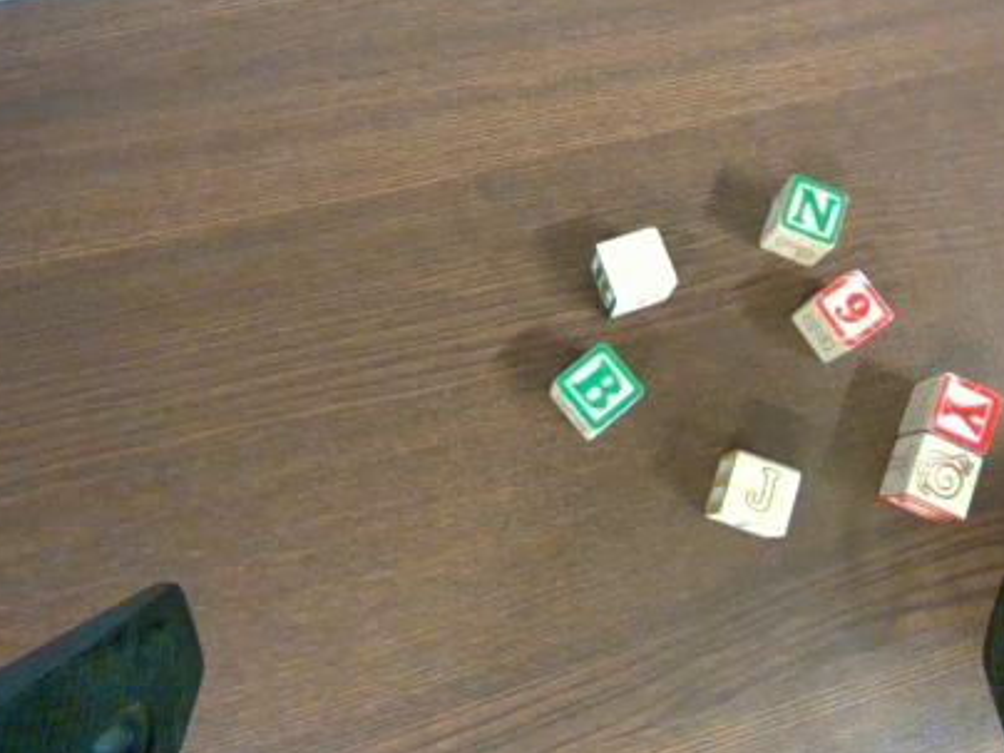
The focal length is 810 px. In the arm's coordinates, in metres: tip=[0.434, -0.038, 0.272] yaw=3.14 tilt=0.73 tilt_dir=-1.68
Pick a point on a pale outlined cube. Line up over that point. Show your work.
Pale outlined cube: at (754, 485)
Where the gripper would land: (540, 580)
Offset right in the picture ≈ 0.093 m
Offset up in the picture ≈ 0.041 m
Picture right, in the arm's axes = (cos(yaw), sin(yaw)) = (cos(3.14), sin(3.14)) = (-1.000, 0.002)
Picture up, in the arm's axes = (-sin(yaw), cos(yaw)) = (-0.002, -1.000)
Move = offset right × picture right + offset up × picture up = 0.093 × (-1.000, 0.002) + 0.041 × (-0.002, -1.000) = (-0.093, -0.041) m
New position = tip + move = (0.434, -0.038) + (-0.093, -0.041) = (0.341, -0.079) m
Distance to move = √((-0.093)² + (-0.041)²) = 0.102 m
Lined up before moving (within 0.02 m)? 0.102 ≥ 0.02, so no
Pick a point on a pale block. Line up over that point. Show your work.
Pale block: at (930, 475)
Where the gripper would land: (540, 580)
Offset right in the picture ≈ 0.177 m
Offset up in the picture ≈ 0.046 m
Picture right, in the arm's axes = (cos(yaw), sin(yaw)) = (cos(3.14), sin(3.14)) = (-1.000, 0.002)
Picture up, in the arm's axes = (-sin(yaw), cos(yaw)) = (-0.002, -1.000)
Move = offset right × picture right + offset up × picture up = 0.177 × (-1.000, 0.002) + 0.046 × (-0.002, -1.000) = (-0.177, -0.046) m
New position = tip + move = (0.434, -0.038) + (-0.177, -0.046) = (0.257, -0.084) m
Distance to move = √((-0.177)² + (-0.046)²) = 0.183 m
Lined up before moving (within 0.02 m)? 0.183 ≥ 0.02, so no
